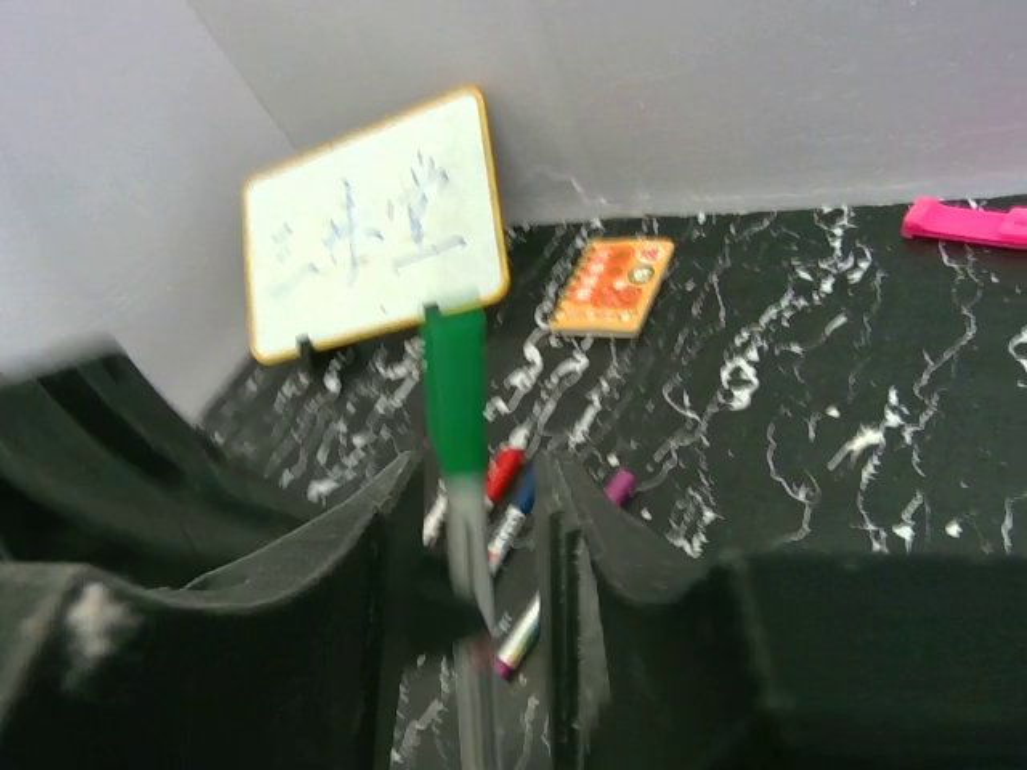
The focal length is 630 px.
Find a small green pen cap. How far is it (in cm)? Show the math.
Position in the image: (454, 336)
Endpoints: (453, 313), (455, 473)
Apparent span = √((455 − 453)² + (473 − 313)²) = 160 px
Physical span ≈ 3.6 cm
Distance = focal length × physical span / apparent span = 630 × 3.6 / 160 = 14.2 cm
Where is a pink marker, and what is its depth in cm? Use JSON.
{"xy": [939, 220], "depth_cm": 41.6}
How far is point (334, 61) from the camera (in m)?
0.648
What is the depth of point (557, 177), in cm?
62.4
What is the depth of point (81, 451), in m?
0.133
